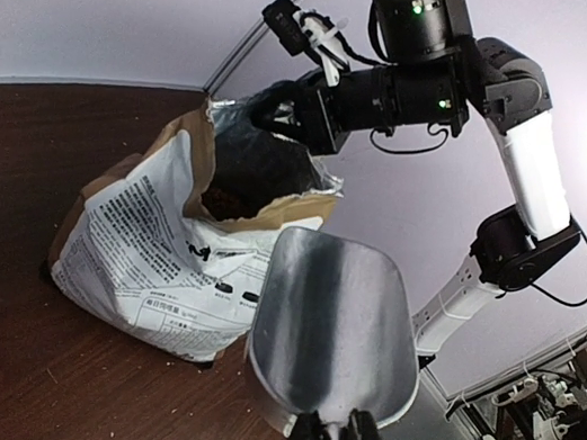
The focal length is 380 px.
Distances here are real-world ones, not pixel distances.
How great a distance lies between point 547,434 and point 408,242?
3.282ft

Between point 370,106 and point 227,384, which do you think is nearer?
point 370,106

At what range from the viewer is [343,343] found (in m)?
0.119

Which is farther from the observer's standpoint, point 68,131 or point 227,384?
point 68,131

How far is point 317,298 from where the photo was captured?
13.2cm

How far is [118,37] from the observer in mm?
616

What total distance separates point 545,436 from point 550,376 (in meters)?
0.648

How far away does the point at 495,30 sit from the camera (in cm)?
62.5

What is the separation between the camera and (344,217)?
0.857 m

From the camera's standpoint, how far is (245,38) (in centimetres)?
87.4

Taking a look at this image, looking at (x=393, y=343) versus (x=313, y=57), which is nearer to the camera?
(x=393, y=343)

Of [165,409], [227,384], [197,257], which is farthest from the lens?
[227,384]

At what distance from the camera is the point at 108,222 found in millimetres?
283

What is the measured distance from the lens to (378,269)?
15.0cm

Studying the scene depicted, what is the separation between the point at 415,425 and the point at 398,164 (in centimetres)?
55.2

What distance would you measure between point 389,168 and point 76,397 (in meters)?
0.703

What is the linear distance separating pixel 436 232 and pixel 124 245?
64.9 cm

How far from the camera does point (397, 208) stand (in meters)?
0.797

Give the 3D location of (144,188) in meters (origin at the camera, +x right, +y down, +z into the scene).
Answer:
(-0.116, -0.025, 0.280)

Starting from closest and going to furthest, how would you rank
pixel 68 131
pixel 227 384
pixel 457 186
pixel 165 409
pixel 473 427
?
pixel 165 409 < pixel 227 384 < pixel 68 131 < pixel 457 186 < pixel 473 427

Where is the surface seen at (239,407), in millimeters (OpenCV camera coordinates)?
(-76, 249, 462)

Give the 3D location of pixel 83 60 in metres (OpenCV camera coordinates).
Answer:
(-0.396, -0.297, 0.597)

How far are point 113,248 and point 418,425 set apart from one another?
0.690 meters
